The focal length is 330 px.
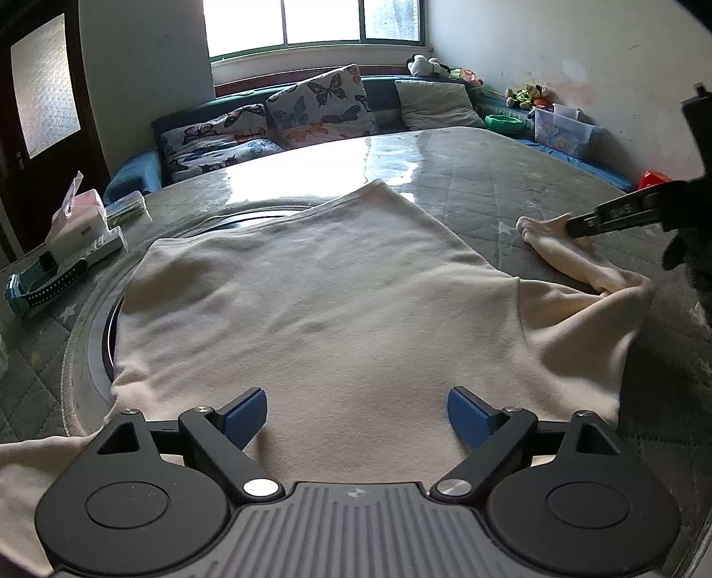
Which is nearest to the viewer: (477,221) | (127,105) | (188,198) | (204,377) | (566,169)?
(204,377)

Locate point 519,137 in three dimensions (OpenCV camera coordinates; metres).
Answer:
(1.085, -1.180, 1.799)

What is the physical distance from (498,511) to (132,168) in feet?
5.557

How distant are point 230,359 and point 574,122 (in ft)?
7.244

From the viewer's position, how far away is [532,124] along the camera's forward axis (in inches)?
68.28

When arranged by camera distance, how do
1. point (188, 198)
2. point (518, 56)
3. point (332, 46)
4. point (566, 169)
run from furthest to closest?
point (332, 46), point (518, 56), point (566, 169), point (188, 198)

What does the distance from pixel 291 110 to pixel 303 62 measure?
38.80 inches

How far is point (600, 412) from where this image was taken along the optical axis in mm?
131

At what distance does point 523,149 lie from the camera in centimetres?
52.9

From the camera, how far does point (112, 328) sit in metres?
0.224

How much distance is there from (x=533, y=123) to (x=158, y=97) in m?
2.398

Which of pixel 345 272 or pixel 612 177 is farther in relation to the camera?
pixel 612 177

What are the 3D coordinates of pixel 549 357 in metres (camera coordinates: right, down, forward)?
(0.111, 0.026, 0.167)

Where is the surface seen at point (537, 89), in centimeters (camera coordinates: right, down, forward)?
(128.7, -160.6, 169.4)

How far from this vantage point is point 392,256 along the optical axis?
0.261m

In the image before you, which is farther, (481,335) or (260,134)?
(260,134)

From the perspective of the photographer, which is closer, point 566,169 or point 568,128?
point 566,169

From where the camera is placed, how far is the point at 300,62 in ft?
6.860

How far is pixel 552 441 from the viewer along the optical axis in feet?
0.270

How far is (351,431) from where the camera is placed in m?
0.153

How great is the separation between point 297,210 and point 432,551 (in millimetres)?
345

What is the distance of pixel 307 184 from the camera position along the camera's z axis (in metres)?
0.398

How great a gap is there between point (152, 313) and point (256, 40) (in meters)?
2.901
